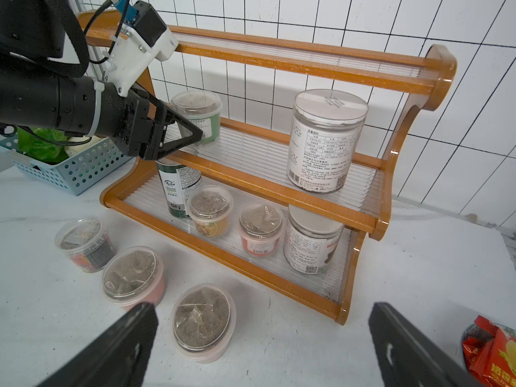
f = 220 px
how much left or right till im lined up with the green-labelled tin located at x=179, y=176
(Unit: metres)
=> left by 0.146 m
how much left or right till im lined up with the pink-based cup located at x=135, y=283
(Unit: metres)
=> left by 0.177 m
Along the line the hand is pointing, how far ahead of the fingertips does the pink-based cup located at x=135, y=283 lie? (Unit: metres)
=> 0.155 m
